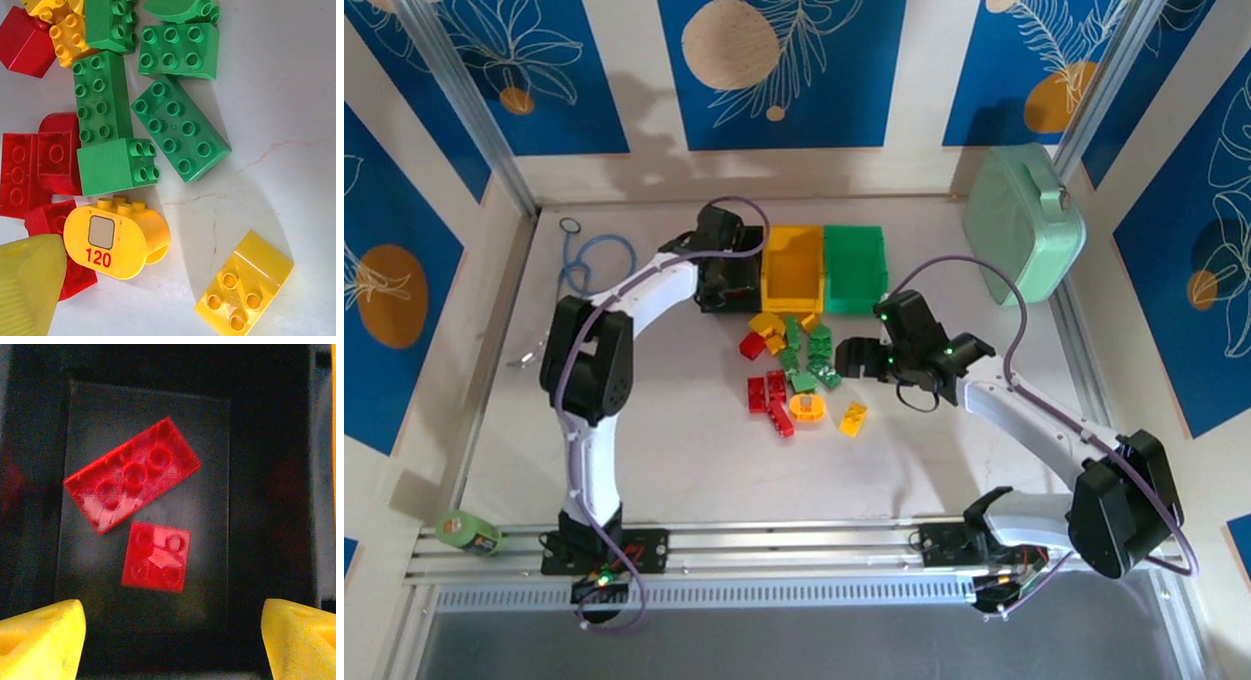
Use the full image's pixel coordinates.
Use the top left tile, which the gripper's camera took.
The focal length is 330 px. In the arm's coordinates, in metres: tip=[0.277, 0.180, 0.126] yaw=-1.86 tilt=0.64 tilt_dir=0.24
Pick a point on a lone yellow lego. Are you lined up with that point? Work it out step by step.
Lone yellow lego: pixel (246, 281)
Where the gripper would land if lowered straight down: (269, 202)
Error right in the image ≈ -0.011 m
Error up in the image ≈ -0.042 m
Image right, in the arm's axes = (cos(yaw), sin(yaw)) = (cos(-1.86), sin(-1.86)) = (-0.285, -0.958)
Image up, in the arm's axes = (-sin(yaw), cos(yaw)) = (0.958, -0.285)
Move = error right * image right + error up * image up = -0.011 * (-0.285, -0.958) + (-0.042) * (0.958, -0.285) = (-0.037, 0.023) m
Target = tip + move = (0.277, 0.180) + (-0.037, 0.023) = (0.240, 0.203) m
Length of the move = sqrt((-0.037)^2 + 0.023^2) = 0.044 m
Lined up (within 0.02 m)? 0.044 >= 0.02, so no
